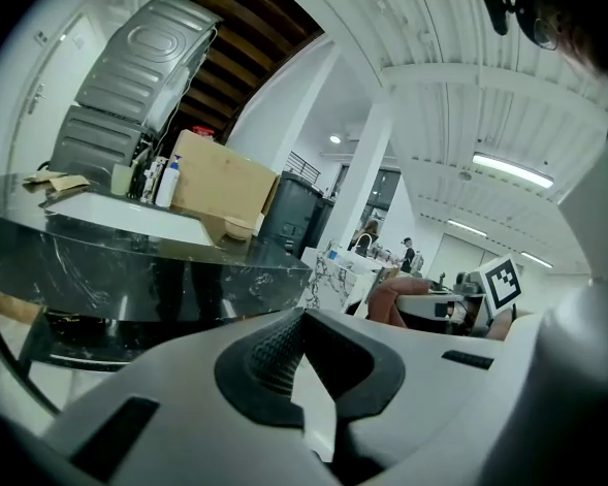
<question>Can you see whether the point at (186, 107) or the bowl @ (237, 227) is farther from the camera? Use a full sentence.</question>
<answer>Checking the point at (186, 107) against the bowl @ (237, 227), the farther from the camera turns out to be the point at (186, 107).</answer>
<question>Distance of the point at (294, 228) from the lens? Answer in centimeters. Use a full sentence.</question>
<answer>Along the camera's viewing axis, the point at (294, 228) is 152.9 centimeters out.</answer>
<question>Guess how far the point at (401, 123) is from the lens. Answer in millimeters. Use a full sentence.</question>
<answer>The point at (401, 123) sits 1760 millimeters from the camera.</answer>
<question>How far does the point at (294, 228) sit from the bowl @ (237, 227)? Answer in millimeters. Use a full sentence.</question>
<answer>The straight-line distance between the bowl @ (237, 227) and the point at (294, 228) is 1066 millimeters.</answer>
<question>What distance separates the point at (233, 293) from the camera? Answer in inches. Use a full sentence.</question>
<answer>In this image, the depth of the point at (233, 293) is roughly 12.9 inches.</answer>
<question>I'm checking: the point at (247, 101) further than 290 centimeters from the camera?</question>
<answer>No</answer>
